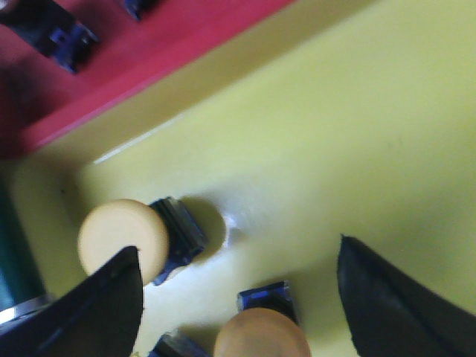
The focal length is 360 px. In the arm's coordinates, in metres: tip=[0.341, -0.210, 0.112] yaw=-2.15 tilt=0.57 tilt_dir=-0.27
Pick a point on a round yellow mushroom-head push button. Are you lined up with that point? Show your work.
Round yellow mushroom-head push button: at (121, 223)
Where the gripper would land: (276, 253)
Error right in the image ≈ -0.060 m
Error up in the image ≈ 0.018 m
Image right, in the arm's axes = (cos(yaw), sin(yaw)) = (cos(-2.15), sin(-2.15)) = (-0.547, -0.837)
Image up, in the arm's axes = (-sin(yaw), cos(yaw)) = (0.837, -0.547)
Move = error right · image right + error up · image up = -0.060 · (-0.547, -0.837) + 0.018 · (0.837, -0.547) = (0.048, 0.040) m
Goal = tip + move = (0.341, -0.210) + (0.048, 0.040) = (0.389, -0.170) m
Distance to move = √(0.048² + 0.040²) = 0.062 m
Lined up (within 0.02 m)? 0.062 ≥ 0.02, so no
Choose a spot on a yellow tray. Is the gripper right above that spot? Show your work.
Yellow tray: at (324, 126)
Where the gripper would land: (276, 253)
Error right in the image ≈ 0.034 m
Error up in the image ≈ 0.076 m
Image right, in the arm's axes = (cos(yaw), sin(yaw)) = (cos(-2.15), sin(-2.15)) = (-0.547, -0.837)
Image up, in the arm's axes = (-sin(yaw), cos(yaw)) = (0.837, -0.547)
Move = error right · image right + error up · image up = 0.034 · (-0.547, -0.837) + 0.076 · (0.837, -0.547) = (0.045, -0.070) m
Goal = tip + move = (0.341, -0.210) + (0.045, -0.070) = (0.386, -0.280) m
Distance to move = √(0.045² + (-0.070)²) = 0.083 m
Lined up (within 0.02 m)? 0.083 ≥ 0.02, so no
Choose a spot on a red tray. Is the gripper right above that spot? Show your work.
Red tray: at (45, 100)
Where the gripper would land: (276, 253)
Error right in the image ≈ -0.152 m
Error up in the image ≈ 0.108 m
Image right, in the arm's axes = (cos(yaw), sin(yaw)) = (cos(-2.15), sin(-2.15)) = (-0.547, -0.837)
Image up, in the arm's axes = (-sin(yaw), cos(yaw)) = (0.837, -0.547)
Move = error right · image right + error up · image up = -0.152 · (-0.547, -0.837) + 0.108 · (0.837, -0.547) = (0.174, 0.068) m
Goal = tip + move = (0.341, -0.210) + (0.174, 0.068) = (0.515, -0.142) m
Distance to move = √(0.174² + 0.068²) = 0.187 m
Lined up (within 0.02 m)? 0.187 ≥ 0.02, so no
